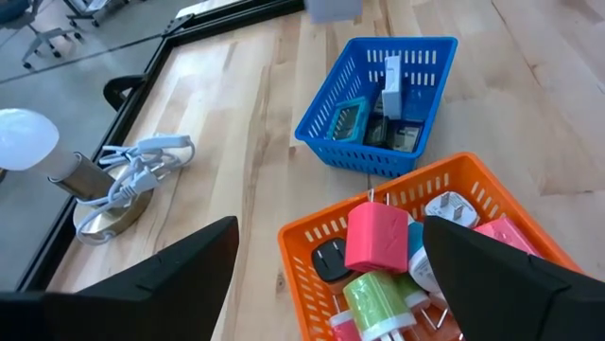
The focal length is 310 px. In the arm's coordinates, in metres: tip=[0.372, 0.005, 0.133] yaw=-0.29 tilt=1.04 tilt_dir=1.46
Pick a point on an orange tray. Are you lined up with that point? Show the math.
Orange tray: pixel (312, 238)
Going straight down, the gripper lands at: (366, 295)
Gap right in the picture ≈ -0.039 m
Gap up in the picture ≈ 0.052 m
Picture right, in the arm's axes = (cos(yaw), sin(yaw)) = (cos(-0.29), sin(-0.29)) = (0.958, -0.286)
Picture up, in the arm's axes = (-sin(yaw), cos(yaw)) = (0.286, 0.958)
Move = gap right × picture right + gap up × picture up = -0.039 × (0.958, -0.286) + 0.052 × (0.286, 0.958) = (-0.022, 0.061) m
Goal = tip + move = (0.372, 0.005) + (-0.022, 0.061) = (0.350, 0.066) m
Length of the move = √((-0.022)² + 0.061²) = 0.065 m
Lined up (within 0.02 m)? 0.065 ≥ 0.02, so no
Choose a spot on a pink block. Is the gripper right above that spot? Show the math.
Pink block: pixel (375, 238)
Going straight down, the gripper lands at: (366, 295)
Gap right in the picture ≈ 0.010 m
Gap up in the picture ≈ 0.030 m
Picture right, in the arm's axes = (cos(yaw), sin(yaw)) = (cos(-0.29), sin(-0.29)) = (0.958, -0.286)
Picture up, in the arm's axes = (-sin(yaw), cos(yaw)) = (0.286, 0.958)
Move = gap right × picture right + gap up × picture up = 0.010 × (0.958, -0.286) + 0.030 × (0.286, 0.958) = (0.018, 0.026) m
Goal = tip + move = (0.372, 0.005) + (0.018, 0.026) = (0.390, 0.031) m
Length of the move = √(0.018² + 0.026²) = 0.032 m
Lined up (within 0.02 m)? 0.032 ≥ 0.02, so no
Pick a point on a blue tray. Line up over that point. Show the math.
Blue tray: pixel (331, 146)
Going straight down, the gripper lands at: (366, 295)
Gap right in the picture ≈ -0.018 m
Gap up in the picture ≈ 0.134 m
Picture right, in the arm's axes = (cos(yaw), sin(yaw)) = (cos(-0.29), sin(-0.29)) = (0.958, -0.286)
Picture up, in the arm's axes = (-sin(yaw), cos(yaw)) = (0.286, 0.958)
Move = gap right × picture right + gap up × picture up = -0.018 × (0.958, -0.286) + 0.134 × (0.286, 0.958) = (0.021, 0.134) m
Goal = tip + move = (0.372, 0.005) + (0.021, 0.134) = (0.393, 0.139) m
Length of the move = √(0.021² + 0.134²) = 0.136 m
Lined up to begin with (within 0.02 m)? 0.136 ≥ 0.02, so no
